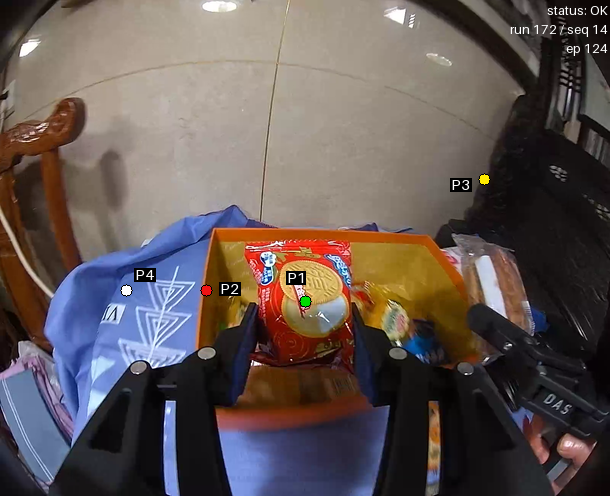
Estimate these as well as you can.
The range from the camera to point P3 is 45.0 centimeters.
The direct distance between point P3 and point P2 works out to 65.1 centimeters.
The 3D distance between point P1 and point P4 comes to 35.2 centimeters.
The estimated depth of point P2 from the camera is 21.2 centimeters.
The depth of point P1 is 11.0 centimeters.
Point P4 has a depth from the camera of 30.5 centimeters.
